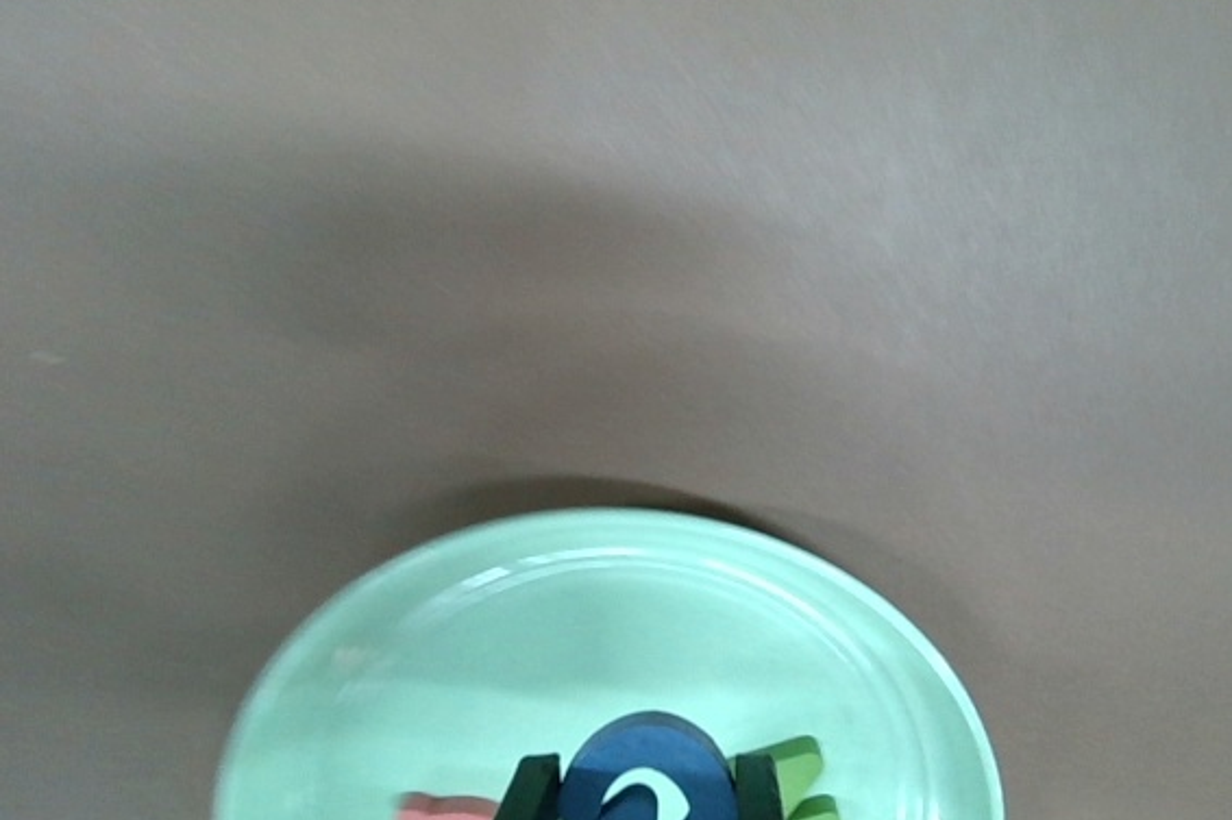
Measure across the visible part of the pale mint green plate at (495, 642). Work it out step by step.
Actual size ~ 17.0 cm
Edges: (242, 711), (967, 696)
Size in the image = sqrt((967 - 242)**2 + (711 - 696)**2) = 725 px
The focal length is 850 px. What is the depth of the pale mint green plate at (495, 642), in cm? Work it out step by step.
Depth = focal length * actual size / size in the image = 850 * 17.0 / 725 = 19.9 cm
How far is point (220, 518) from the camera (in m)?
0.210
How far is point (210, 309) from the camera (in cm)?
19.5
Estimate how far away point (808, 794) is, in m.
0.232
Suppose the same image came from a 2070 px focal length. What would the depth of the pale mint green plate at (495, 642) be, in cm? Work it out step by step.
Depth = focal length * actual size / size in the image = 2070 * 17.0 / 725 = 48.5 cm
